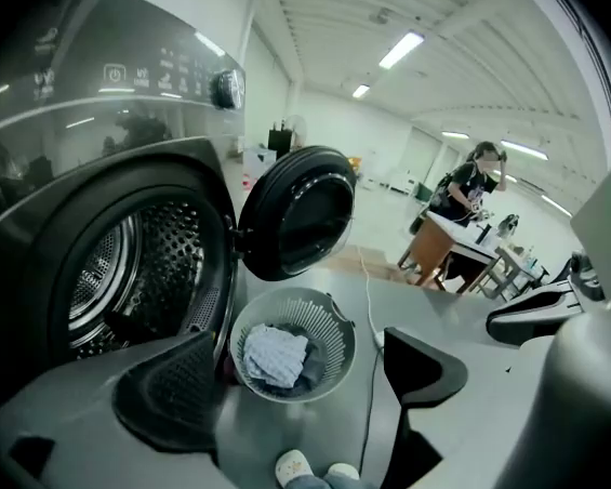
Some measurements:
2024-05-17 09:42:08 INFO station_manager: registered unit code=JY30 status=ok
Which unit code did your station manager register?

The registered unit code is JY30.

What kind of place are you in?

A large white indoor room.

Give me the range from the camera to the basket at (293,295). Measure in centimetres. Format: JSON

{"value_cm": 55.0}

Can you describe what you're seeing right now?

I see an open front-loading washing machine beside a basket holding some cloth, with a person standing at a desk in the background of a bright white room.

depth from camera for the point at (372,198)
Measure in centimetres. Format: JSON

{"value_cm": 403.1}

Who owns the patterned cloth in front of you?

I can't tell from the photo.

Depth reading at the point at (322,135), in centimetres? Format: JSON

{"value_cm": 488.1}

